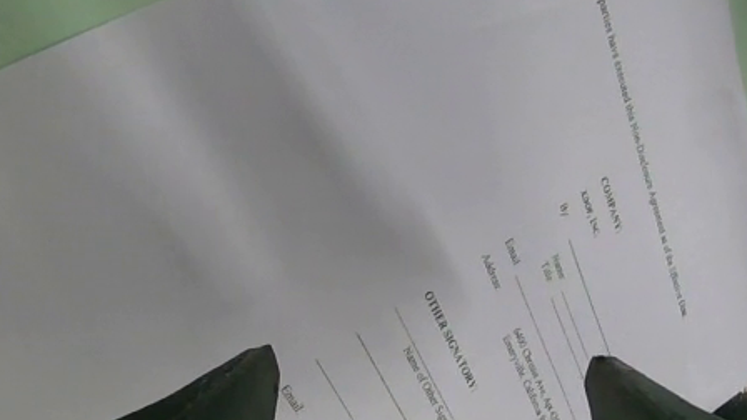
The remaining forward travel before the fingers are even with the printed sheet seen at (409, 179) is 0.06m.
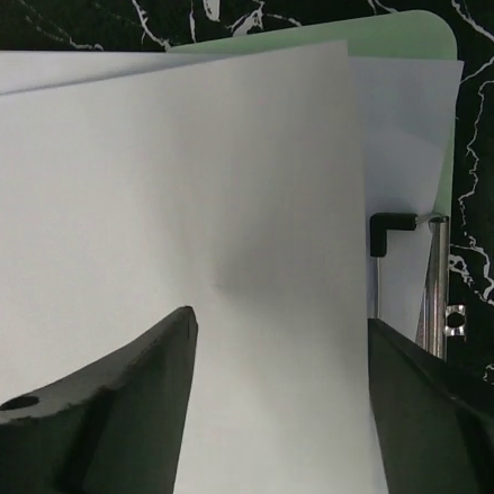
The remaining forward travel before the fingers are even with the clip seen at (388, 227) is 0.03m.
